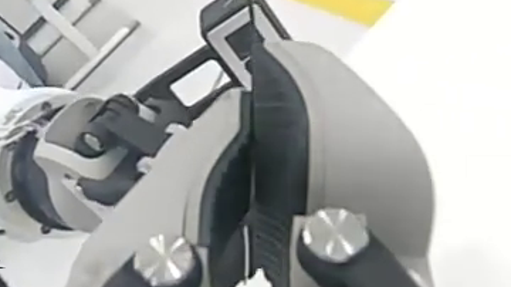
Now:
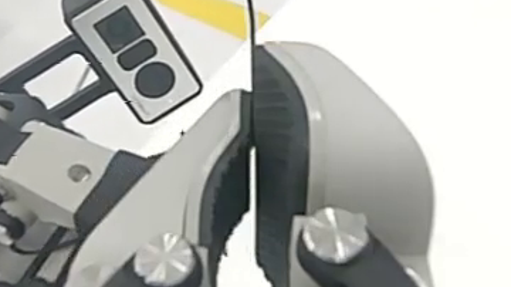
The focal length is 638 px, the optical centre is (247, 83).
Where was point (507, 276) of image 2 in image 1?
out of view
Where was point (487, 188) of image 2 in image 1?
out of view
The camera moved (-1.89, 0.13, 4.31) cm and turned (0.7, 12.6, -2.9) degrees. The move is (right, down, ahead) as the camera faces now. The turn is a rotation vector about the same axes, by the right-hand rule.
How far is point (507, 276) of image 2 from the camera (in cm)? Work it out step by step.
Match in image 1: out of view, so can't triangulate
Depth ≈ 30.1 cm
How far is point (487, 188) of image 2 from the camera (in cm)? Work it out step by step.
Match in image 1: out of view, so can't triangulate
Depth ≈ 33.8 cm
